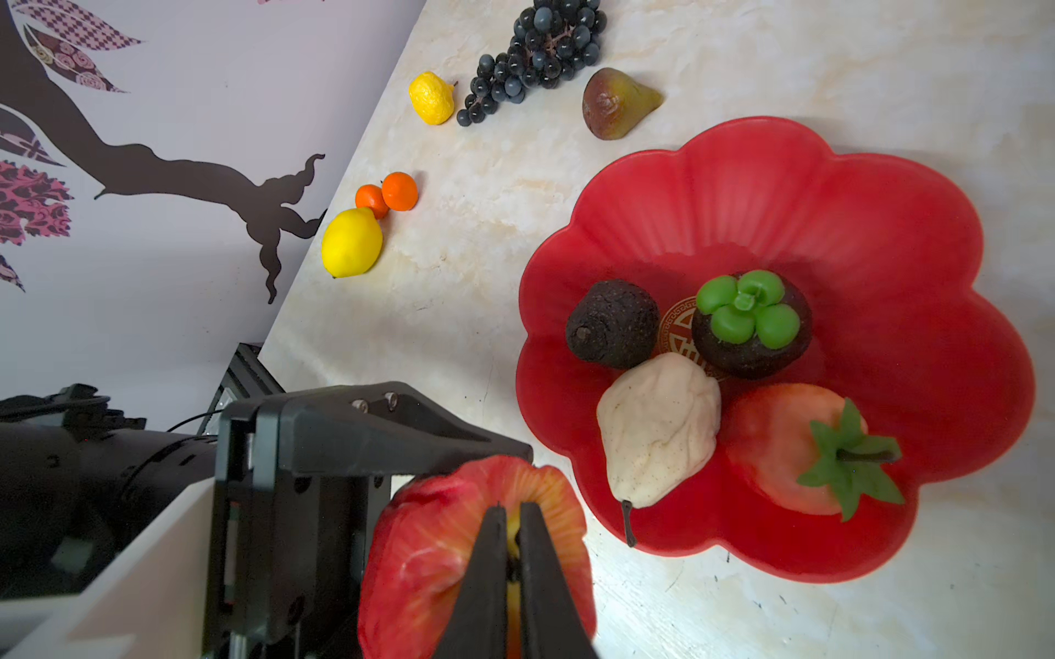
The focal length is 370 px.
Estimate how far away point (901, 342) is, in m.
0.194
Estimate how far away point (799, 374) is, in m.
0.229
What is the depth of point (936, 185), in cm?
18.3
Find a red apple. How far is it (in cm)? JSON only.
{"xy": [430, 520], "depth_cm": 9.8}
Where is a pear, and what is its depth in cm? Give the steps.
Position in the image: (621, 101)
Opposite edges: (594, 75), (636, 124)
Apparent span = sqrt((636 - 594)**2 + (124 - 75)**2) = 65 px
Actual span ~ 5.3 cm
Depth = focal length * actual span / apparent span = 370 * 5.3 / 65 = 30.2 cm
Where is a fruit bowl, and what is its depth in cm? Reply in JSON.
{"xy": [862, 225], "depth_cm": 21.0}
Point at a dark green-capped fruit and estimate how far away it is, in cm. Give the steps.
Position in the image: (753, 319)
Opposite edges: (751, 271), (751, 379)
Apparent span = 379 - 271 = 108 px
Actual span ~ 5.9 cm
Depth = focal length * actual span / apparent span = 370 * 5.9 / 108 = 20.2 cm
